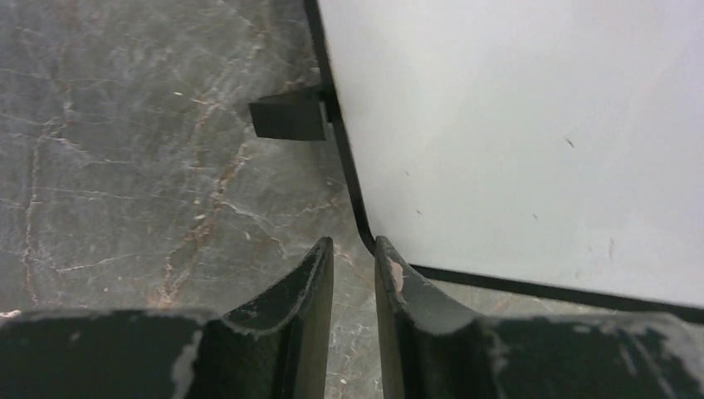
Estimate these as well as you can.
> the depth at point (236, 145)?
148 millimetres
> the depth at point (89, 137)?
134 millimetres
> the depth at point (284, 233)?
166 millimetres
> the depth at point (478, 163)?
110 millimetres
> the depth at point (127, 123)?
135 millimetres
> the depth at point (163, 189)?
147 millimetres
